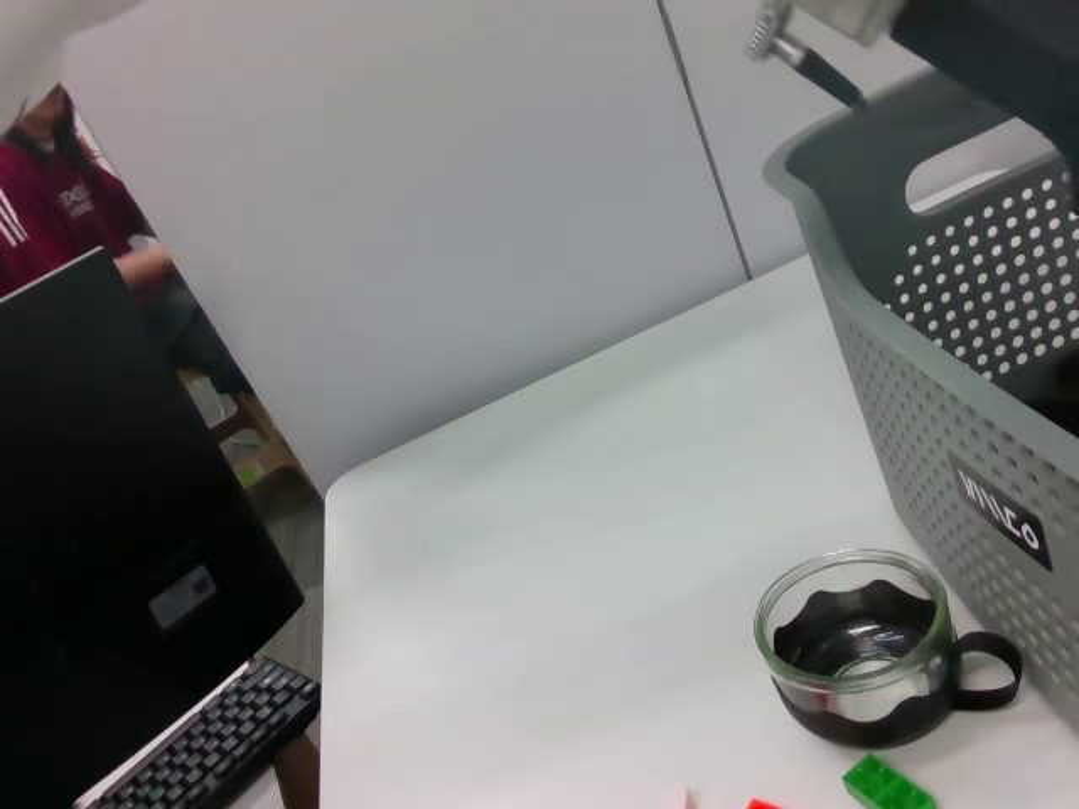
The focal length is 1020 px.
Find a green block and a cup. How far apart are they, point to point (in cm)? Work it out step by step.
Green block: at (874, 784), depth ≈ 37.3 cm
Cup: at (864, 653), depth ≈ 42.8 cm
Difference in the image plane ≈ 3.7 cm
Depth difference = 42.8 − 37.3 = 5.5 cm
Distance = √(difference in the image plane² + depth difference²) = √(3.7² + 5.5²) = 6.6 cm
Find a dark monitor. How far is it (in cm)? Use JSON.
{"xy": [144, 577], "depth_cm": 74.2}
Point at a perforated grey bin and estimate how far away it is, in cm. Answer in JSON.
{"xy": [953, 307], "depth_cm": 50.5}
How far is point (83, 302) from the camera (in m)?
0.67
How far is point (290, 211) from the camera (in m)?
0.73
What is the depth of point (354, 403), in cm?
80.0
